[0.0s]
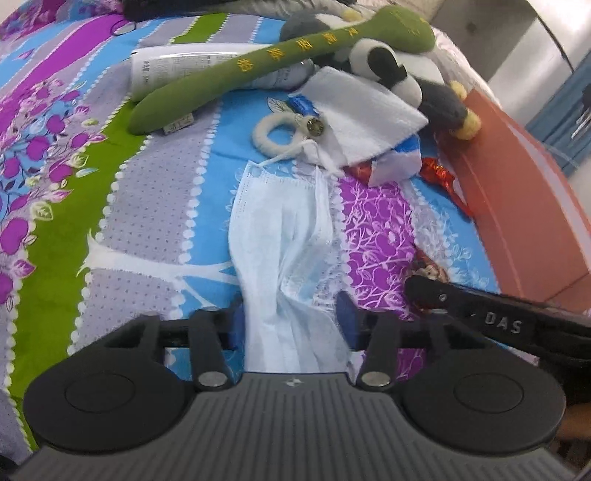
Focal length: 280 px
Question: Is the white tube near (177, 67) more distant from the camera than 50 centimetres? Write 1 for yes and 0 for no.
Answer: 0

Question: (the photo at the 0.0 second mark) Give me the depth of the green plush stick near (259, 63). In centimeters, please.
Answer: About 24 centimetres from the camera.

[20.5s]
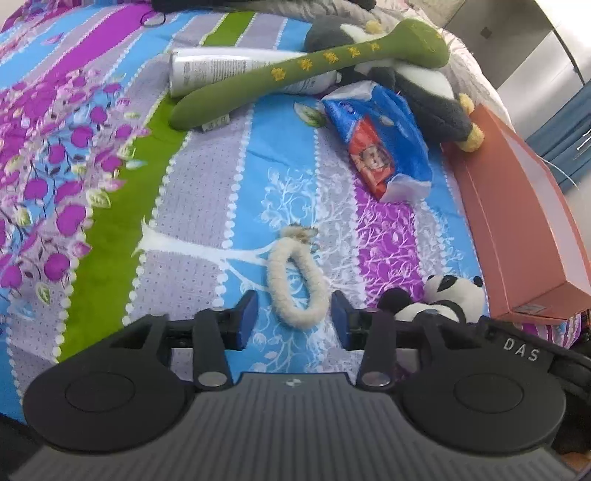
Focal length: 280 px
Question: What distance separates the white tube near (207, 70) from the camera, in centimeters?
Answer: It's roughly 25 centimetres from the lens.

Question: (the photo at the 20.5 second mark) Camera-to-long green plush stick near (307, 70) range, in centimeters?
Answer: Maybe 28 centimetres.

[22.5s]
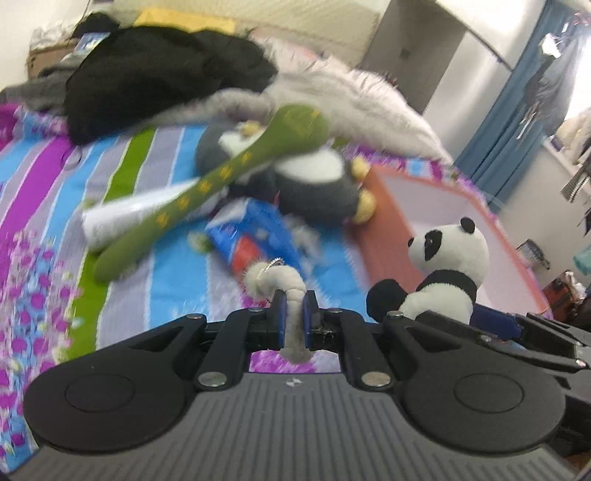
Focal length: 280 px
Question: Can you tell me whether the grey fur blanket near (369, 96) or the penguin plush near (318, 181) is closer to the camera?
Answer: Looks like the penguin plush.

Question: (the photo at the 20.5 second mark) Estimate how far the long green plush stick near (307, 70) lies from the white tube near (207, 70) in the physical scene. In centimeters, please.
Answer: Looks like 11 centimetres.

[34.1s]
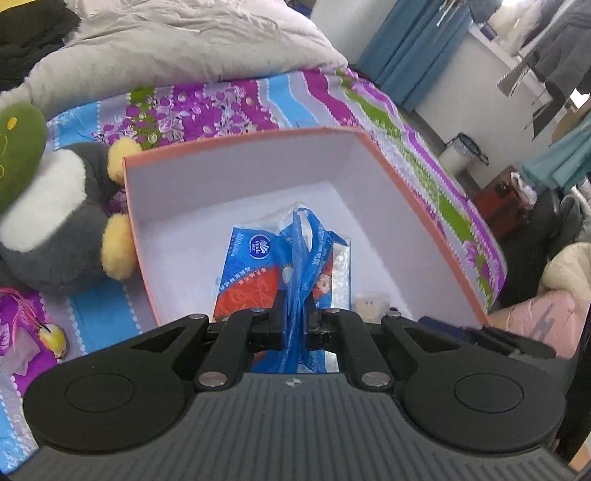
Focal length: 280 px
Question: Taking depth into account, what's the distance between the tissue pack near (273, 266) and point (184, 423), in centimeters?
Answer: approx 11 centimetres

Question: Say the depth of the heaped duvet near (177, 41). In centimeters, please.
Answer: 39 centimetres from the camera.

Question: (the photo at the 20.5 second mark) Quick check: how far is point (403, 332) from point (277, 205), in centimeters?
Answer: 17 centimetres

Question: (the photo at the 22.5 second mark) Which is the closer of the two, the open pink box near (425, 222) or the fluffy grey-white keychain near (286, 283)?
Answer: The fluffy grey-white keychain is nearer the lens.

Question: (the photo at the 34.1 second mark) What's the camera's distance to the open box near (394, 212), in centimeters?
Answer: Roughly 35 centimetres from the viewpoint.

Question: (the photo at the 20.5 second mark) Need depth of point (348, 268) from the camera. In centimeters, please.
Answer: About 24 centimetres from the camera.

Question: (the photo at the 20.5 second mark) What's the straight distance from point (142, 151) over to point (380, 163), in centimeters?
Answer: Close to 24 centimetres.

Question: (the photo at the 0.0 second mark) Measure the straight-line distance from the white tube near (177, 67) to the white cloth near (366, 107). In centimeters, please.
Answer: They're about 19 centimetres apart.

